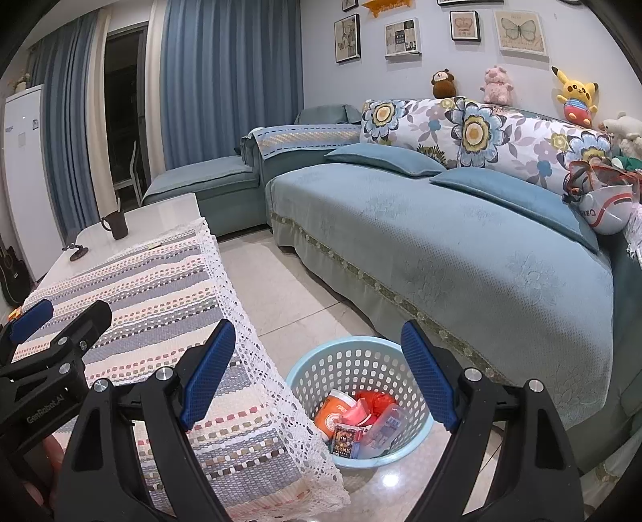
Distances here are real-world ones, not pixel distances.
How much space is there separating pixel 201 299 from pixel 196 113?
87.47 inches

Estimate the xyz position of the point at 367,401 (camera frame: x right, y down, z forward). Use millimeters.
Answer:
(104, 310, 479)

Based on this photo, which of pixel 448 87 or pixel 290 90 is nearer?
pixel 448 87

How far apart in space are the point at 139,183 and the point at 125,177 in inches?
9.22

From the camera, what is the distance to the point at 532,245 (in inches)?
17.11

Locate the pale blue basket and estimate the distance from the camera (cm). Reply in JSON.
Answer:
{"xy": [305, 374], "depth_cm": 44.8}

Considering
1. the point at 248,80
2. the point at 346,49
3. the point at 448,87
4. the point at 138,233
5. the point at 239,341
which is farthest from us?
the point at 248,80

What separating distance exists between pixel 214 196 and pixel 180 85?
1.460m

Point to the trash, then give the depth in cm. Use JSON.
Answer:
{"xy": [361, 418], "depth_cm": 43.8}

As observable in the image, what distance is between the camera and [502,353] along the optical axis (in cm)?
39.7

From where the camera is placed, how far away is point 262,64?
1.863 metres

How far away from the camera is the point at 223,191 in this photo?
1300mm

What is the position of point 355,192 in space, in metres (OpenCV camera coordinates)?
(0.117, -0.228, 0.804)

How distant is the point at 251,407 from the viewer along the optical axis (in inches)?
8.54

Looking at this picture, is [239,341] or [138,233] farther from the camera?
[138,233]

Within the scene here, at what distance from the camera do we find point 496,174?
0.694m

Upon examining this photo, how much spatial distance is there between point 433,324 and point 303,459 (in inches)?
19.49

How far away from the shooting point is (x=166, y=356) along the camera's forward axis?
0.875 ft

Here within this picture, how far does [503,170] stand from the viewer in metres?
0.705
